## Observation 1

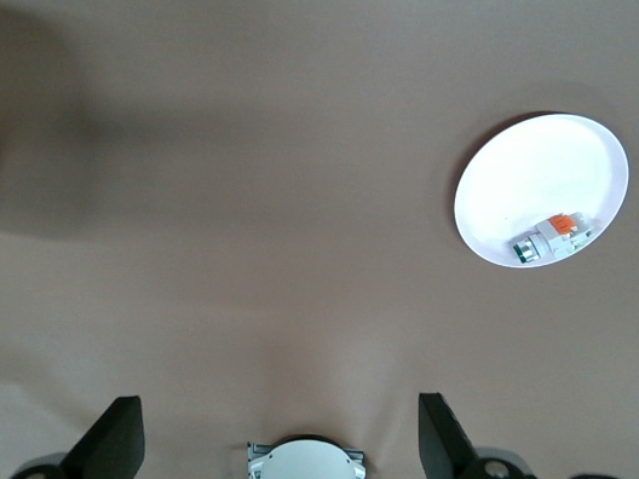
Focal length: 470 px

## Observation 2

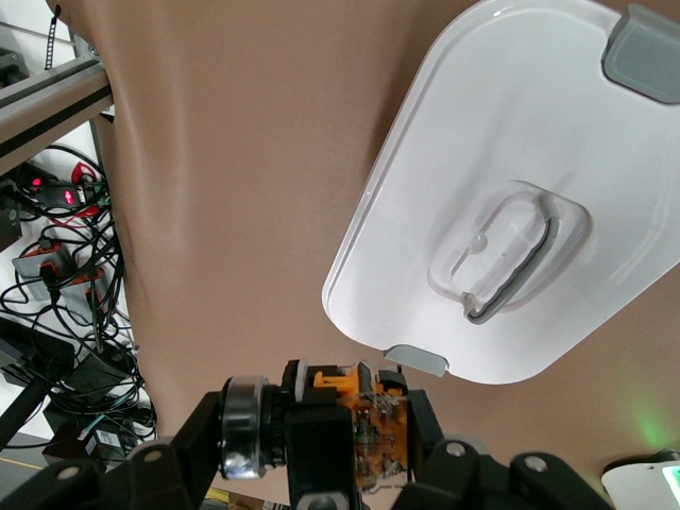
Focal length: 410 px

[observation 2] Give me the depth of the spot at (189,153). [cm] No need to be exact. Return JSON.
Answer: {"answer_cm": 48}
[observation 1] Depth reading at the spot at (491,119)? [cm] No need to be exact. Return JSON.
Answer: {"answer_cm": 49}
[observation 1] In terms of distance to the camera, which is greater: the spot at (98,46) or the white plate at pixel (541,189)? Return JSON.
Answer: {"answer": "white plate at pixel (541,189)"}
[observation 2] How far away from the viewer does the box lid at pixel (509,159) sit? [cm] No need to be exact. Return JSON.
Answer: {"answer_cm": 27}
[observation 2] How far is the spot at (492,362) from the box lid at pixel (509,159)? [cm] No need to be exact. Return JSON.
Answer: {"answer_cm": 22}
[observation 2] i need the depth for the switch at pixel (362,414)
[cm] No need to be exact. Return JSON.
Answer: {"answer_cm": 14}
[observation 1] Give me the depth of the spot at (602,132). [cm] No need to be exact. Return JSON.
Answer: {"answer_cm": 48}
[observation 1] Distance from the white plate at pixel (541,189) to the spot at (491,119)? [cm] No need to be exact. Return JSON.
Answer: {"answer_cm": 10}
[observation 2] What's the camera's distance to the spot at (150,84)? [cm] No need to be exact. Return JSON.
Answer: {"answer_cm": 43}
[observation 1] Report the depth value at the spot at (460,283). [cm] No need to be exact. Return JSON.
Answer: {"answer_cm": 60}
